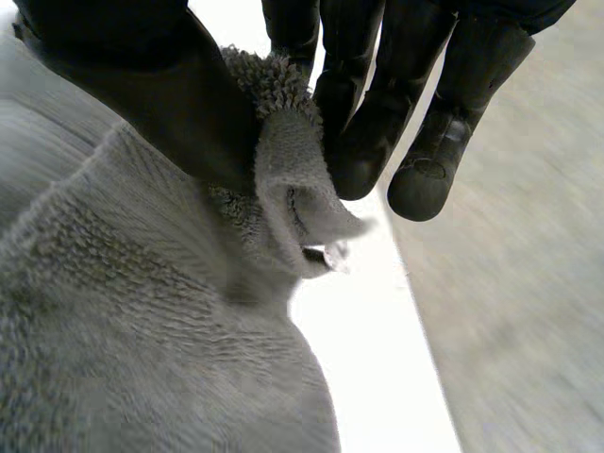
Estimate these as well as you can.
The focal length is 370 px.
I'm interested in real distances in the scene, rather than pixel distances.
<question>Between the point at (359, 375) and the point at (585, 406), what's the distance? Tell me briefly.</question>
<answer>Somewhere around 12.0 in.</answer>
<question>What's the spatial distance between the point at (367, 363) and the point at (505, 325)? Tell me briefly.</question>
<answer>10.0 in</answer>
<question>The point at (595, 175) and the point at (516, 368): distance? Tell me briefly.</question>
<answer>Roughly 11.2 in in a straight line.</answer>
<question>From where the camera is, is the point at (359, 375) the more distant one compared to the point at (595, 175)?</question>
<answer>Nope.</answer>
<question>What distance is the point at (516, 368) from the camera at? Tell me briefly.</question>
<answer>Depth: 19.4 in.</answer>
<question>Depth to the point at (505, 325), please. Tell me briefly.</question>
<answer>The point at (505, 325) sits about 20.3 in away.</answer>
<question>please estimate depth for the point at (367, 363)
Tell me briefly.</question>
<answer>15.1 in from the camera.</answer>
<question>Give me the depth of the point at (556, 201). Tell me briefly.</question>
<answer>It's 20.5 in away.</answer>
